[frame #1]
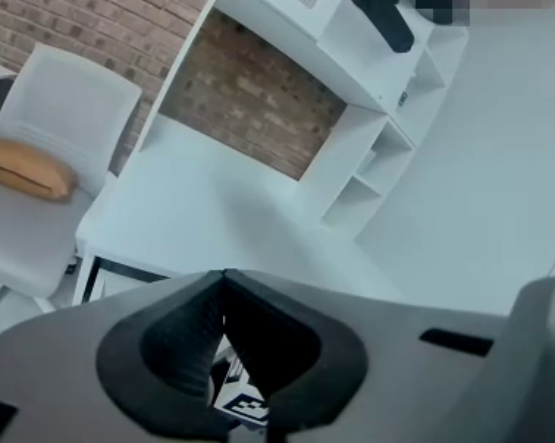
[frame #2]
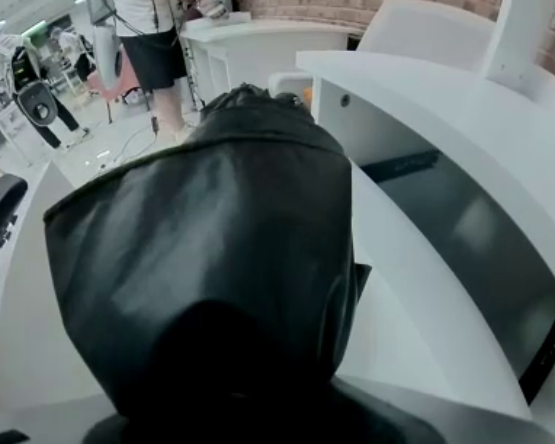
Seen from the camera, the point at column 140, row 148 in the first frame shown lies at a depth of 0.478 meters.
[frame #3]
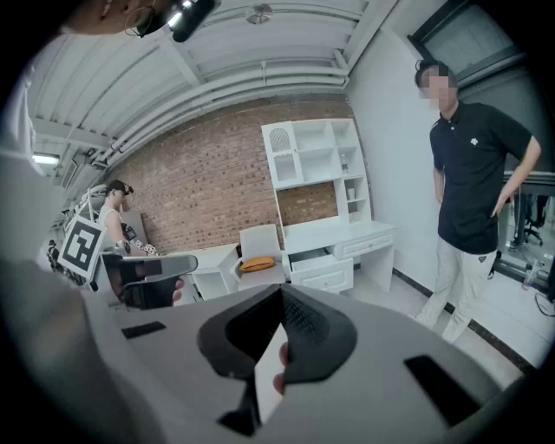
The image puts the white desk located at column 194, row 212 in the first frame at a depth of 0.452 meters.
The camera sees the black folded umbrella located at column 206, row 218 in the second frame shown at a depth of 0.076 meters.
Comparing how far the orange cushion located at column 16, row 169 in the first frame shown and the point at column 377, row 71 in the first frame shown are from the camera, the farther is the point at column 377, row 71 in the first frame shown.
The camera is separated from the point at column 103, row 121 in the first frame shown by 0.527 meters.
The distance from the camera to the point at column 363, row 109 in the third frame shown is 1.168 meters.
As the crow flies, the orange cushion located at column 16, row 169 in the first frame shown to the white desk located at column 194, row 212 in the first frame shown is 0.578 meters.
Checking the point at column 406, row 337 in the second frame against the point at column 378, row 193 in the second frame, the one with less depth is the point at column 406, row 337 in the second frame.
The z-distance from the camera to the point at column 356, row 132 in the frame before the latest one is 0.269 meters.
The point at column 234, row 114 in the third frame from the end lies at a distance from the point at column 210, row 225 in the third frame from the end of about 0.551 meters.
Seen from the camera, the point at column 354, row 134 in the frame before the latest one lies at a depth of 0.269 meters.
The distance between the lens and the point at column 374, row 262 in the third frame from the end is 1.039 meters.
